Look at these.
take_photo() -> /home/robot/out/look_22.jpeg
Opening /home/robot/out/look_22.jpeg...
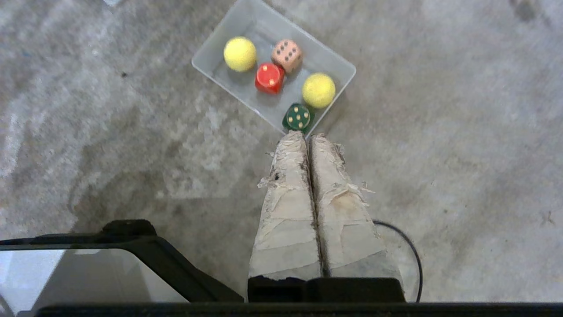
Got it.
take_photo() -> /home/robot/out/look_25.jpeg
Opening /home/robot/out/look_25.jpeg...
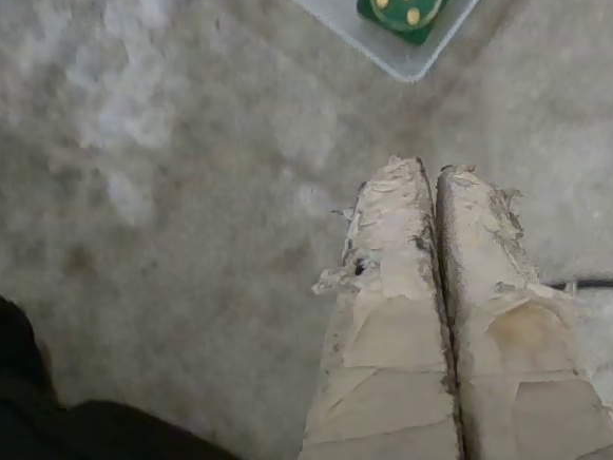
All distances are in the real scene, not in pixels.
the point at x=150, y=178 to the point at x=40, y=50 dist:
119 mm
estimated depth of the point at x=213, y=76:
490 mm
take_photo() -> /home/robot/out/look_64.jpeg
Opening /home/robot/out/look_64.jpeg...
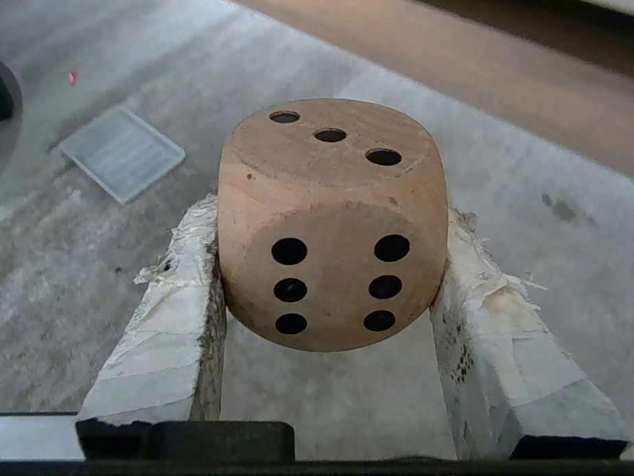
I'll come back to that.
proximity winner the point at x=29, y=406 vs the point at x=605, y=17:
the point at x=29, y=406
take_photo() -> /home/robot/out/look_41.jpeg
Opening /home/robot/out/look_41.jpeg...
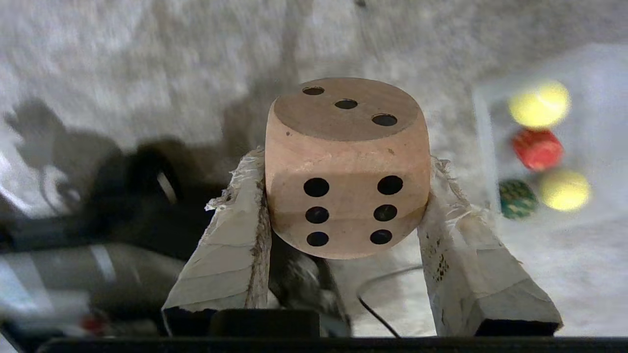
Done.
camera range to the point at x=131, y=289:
329 mm
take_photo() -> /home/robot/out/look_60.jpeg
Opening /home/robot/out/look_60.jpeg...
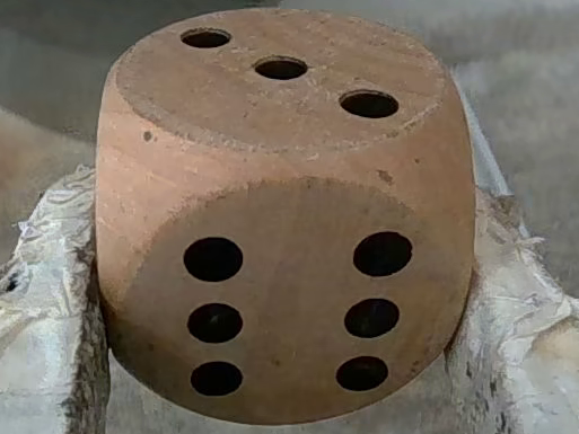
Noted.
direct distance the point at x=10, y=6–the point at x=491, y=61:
677 mm
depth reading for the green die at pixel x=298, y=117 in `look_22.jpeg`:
535 mm
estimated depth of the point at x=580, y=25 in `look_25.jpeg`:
445 mm
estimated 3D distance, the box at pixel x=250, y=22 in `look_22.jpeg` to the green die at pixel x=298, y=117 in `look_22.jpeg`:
251 mm
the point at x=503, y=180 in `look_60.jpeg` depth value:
845 mm
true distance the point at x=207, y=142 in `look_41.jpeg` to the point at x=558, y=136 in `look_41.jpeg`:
549 mm
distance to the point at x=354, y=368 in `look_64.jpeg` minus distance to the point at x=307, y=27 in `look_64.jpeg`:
-543 mm
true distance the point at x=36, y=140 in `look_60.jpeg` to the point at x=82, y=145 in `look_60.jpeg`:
63 mm
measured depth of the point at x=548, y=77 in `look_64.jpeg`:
1095 mm
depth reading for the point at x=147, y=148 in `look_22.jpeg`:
606 mm
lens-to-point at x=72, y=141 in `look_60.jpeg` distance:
893 mm
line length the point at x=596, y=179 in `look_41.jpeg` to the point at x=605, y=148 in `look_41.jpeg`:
62 mm
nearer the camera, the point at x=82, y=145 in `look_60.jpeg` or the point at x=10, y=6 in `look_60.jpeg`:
the point at x=82, y=145 in `look_60.jpeg`
